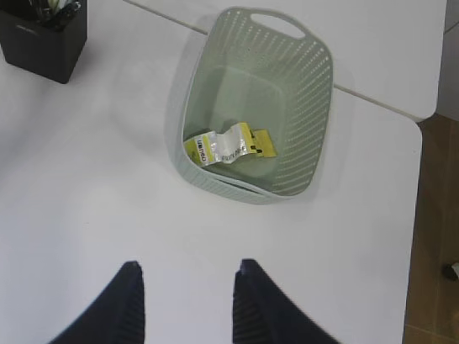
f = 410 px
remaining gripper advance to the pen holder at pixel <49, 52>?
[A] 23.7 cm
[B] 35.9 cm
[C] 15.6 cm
[B]
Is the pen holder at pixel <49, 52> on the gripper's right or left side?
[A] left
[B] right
[A]
